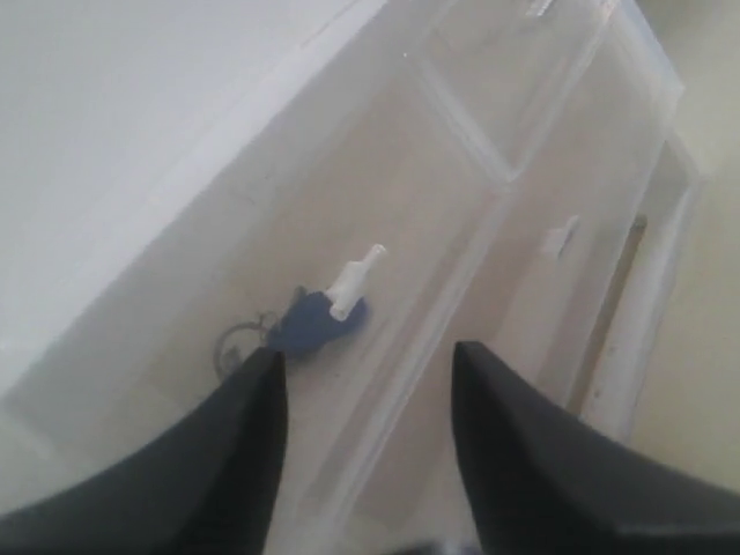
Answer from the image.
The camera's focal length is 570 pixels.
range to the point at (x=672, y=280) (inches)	13.5
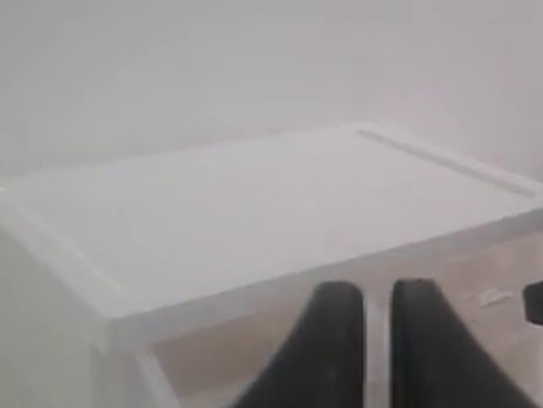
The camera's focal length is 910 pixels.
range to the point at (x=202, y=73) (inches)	28.1
